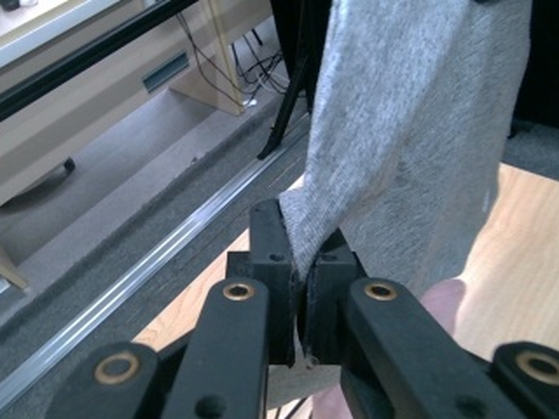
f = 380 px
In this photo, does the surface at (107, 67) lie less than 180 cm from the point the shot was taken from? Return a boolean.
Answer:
true
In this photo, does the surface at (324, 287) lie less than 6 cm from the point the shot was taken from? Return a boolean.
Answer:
false
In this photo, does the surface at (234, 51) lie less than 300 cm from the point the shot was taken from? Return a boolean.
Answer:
true
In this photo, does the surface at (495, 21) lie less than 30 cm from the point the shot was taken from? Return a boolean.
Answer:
true
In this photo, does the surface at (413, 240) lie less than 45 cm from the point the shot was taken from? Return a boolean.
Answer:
true
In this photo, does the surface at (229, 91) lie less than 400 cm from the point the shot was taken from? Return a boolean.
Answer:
true
